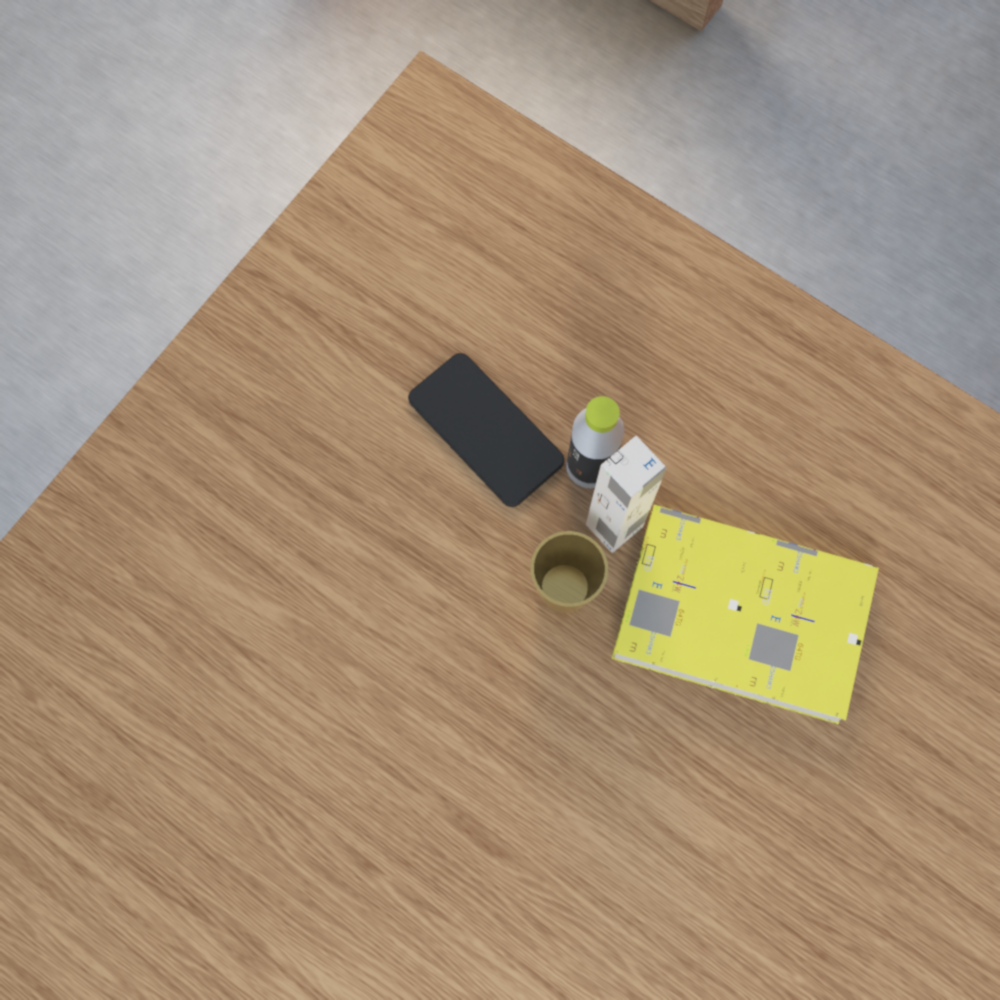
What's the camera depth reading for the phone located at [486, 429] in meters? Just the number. 1.36
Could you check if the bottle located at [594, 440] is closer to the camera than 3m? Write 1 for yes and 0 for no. 1
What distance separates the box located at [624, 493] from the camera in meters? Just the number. 1.17
